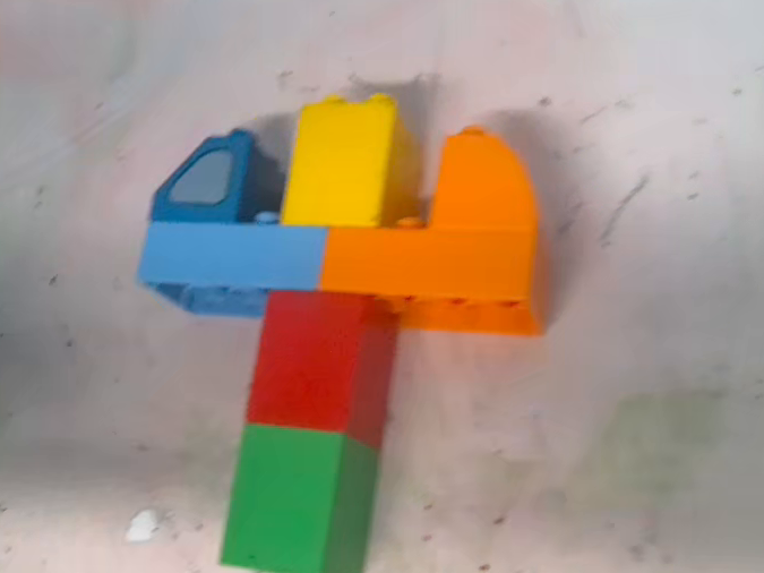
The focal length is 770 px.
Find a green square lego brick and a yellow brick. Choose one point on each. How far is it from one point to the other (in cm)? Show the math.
Green square lego brick: pixel (306, 476), depth ≈ 21.8 cm
Yellow brick: pixel (359, 164), depth ≈ 23.9 cm
Difference in the image plane ≈ 8.9 cm
Depth difference = 23.9 - 21.8 = 2.1 cm
Total distance = sqrt(difference in the image plane^2 + depth difference^2) = sqrt(8.9^2 + 2.1^2) = 9.1 cm
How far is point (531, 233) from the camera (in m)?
0.219
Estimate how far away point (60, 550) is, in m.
0.271
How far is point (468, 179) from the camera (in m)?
0.228
